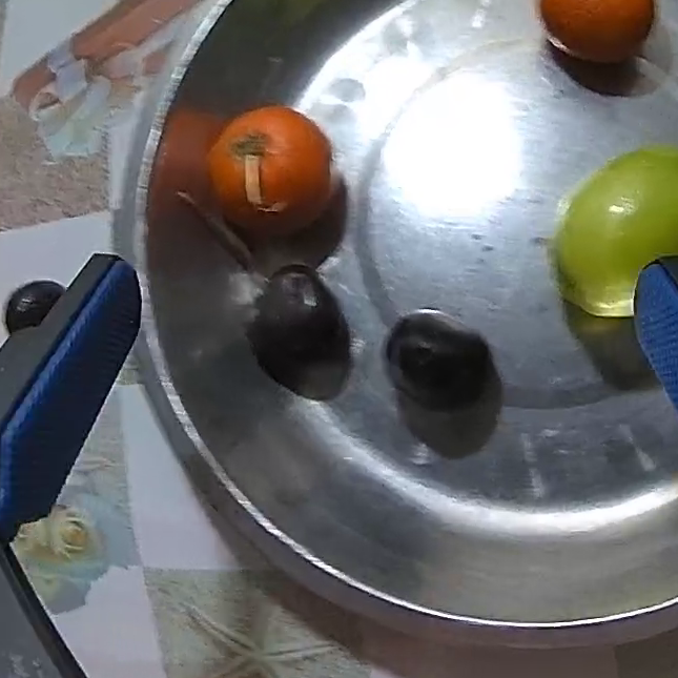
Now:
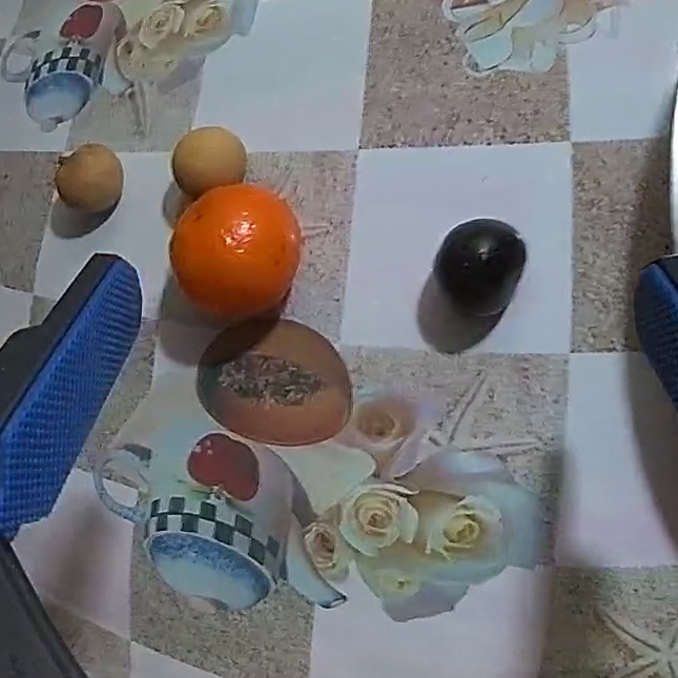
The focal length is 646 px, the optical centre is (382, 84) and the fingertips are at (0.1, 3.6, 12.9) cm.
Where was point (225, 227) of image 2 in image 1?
out of view
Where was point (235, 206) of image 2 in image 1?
out of view
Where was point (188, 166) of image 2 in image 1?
out of view
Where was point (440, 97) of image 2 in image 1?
[27, 185]
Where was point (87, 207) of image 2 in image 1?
out of view
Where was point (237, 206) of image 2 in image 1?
out of view
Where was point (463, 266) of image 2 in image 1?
[14, 319]
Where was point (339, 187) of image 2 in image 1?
out of view
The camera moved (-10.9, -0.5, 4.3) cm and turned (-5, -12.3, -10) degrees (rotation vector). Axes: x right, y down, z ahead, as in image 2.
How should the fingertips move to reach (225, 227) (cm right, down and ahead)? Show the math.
Same point in image 1: out of view, so can't triangulate
Depth ≈ 17.1 cm
Right of the camera ≈ -4.3 cm
Down from the camera ≈ 3.9 cm
Offset = (right, down, depth) − fingertips = (-4.3, 3.9, 17.1) − (0.1, 3.6, 12.9) = (-4.4, 0.3, 4.2) cm
Between the fingers? no
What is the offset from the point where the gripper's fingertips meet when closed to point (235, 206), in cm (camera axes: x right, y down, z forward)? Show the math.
Same point in image 1: out of view, so can't triangulate
Depth ≈ 17.6 cm
Right of the camera = (x − centre x) × depth ÷ focal length = (235 − 382) × 17.6 ÷ 646 = -4.0 cm
Down from the camera = (y − centre y) × depth ÷ focal length = (206 − 84) × 17.6 ÷ 646 = 3.3 cm
Offset = (right, down, depth) − fingertips = (-4.0, 3.3, 17.6) − (0.1, 3.6, 12.9) = (-4.1, -0.3, 4.7) cm
Between the fingers? no
